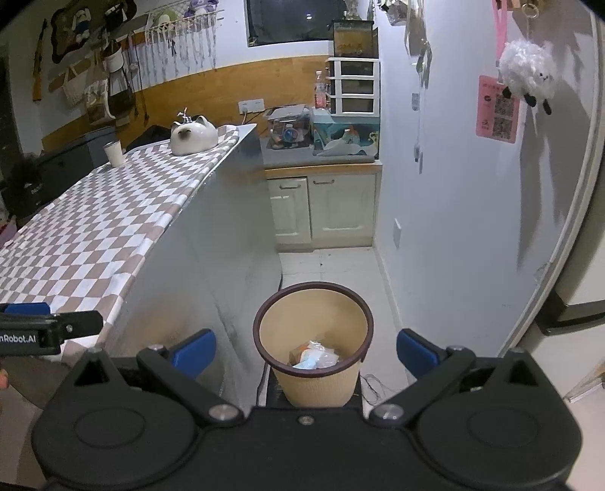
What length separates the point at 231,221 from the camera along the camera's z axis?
2.502ft

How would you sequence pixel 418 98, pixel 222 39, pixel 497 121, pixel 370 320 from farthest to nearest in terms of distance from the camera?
pixel 222 39
pixel 418 98
pixel 370 320
pixel 497 121

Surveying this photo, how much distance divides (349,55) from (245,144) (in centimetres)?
65.3

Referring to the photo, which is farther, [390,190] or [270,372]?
[390,190]

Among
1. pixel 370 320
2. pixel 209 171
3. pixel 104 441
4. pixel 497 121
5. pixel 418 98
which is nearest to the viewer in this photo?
pixel 104 441

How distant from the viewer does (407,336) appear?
117 mm

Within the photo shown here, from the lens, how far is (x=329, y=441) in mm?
47

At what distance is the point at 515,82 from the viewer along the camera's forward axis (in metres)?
0.217

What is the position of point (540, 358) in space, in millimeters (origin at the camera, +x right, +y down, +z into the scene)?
(401, 168, 342)

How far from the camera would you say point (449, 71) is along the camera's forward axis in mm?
478

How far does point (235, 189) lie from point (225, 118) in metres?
1.185

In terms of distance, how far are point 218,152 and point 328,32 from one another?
1352mm

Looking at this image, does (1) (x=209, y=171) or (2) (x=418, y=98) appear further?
(2) (x=418, y=98)

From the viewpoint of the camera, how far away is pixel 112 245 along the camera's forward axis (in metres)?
0.403

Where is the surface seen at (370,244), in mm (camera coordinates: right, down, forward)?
(360, -98, 1602)

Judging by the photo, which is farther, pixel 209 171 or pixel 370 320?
pixel 209 171

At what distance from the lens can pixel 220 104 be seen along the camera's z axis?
160.1cm

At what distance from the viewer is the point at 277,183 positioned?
52.96 inches

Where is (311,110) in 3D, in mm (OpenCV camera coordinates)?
(14, -821, 1370)

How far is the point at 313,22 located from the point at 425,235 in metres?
1.570

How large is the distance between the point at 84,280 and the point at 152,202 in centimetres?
25.7

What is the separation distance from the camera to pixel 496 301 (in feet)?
1.418

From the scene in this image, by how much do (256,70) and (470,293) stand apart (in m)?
1.738
